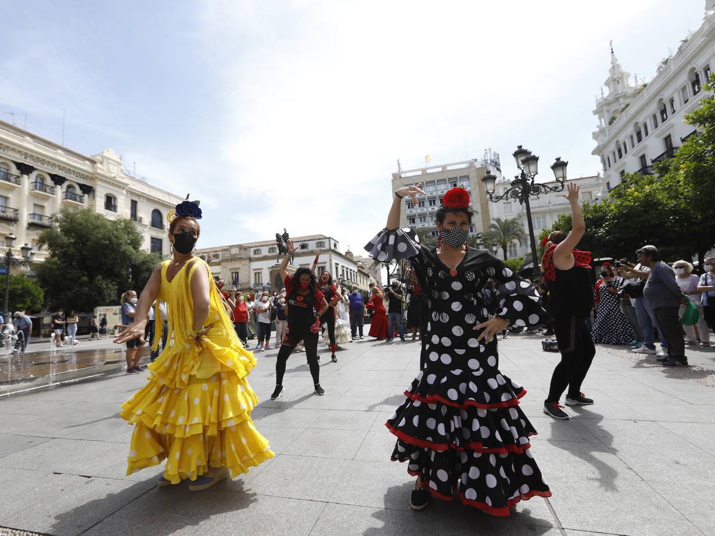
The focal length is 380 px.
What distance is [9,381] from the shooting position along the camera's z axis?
23.8 ft

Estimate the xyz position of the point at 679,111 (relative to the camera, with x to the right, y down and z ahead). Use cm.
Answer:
(2354, -1150, 2911)

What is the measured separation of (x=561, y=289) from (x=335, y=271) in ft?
198

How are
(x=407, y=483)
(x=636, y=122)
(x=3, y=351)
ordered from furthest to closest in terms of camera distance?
(x=636, y=122), (x=3, y=351), (x=407, y=483)

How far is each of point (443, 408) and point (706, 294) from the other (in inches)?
337

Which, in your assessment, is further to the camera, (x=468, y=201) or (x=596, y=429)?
(x=596, y=429)

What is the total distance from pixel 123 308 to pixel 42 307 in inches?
1006

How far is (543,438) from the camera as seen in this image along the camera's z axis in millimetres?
3256

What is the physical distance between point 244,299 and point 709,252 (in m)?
31.2

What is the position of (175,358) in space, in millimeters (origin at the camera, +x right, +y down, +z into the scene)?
(-1257, 627, 2577)

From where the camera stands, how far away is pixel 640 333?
28.1 ft

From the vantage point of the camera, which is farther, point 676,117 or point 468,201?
point 676,117

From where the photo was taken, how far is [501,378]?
2246mm

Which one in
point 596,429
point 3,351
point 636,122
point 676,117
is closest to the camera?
point 596,429

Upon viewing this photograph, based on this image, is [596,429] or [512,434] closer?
[512,434]

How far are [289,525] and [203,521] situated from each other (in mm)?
500

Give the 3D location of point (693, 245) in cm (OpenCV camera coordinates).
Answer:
(1400, -93, 1663)

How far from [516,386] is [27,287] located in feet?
96.9

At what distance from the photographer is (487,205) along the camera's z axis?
216 ft

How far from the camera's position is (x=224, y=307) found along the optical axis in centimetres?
316

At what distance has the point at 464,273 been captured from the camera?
2305mm

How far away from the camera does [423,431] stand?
2.13 m

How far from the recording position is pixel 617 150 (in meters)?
40.0
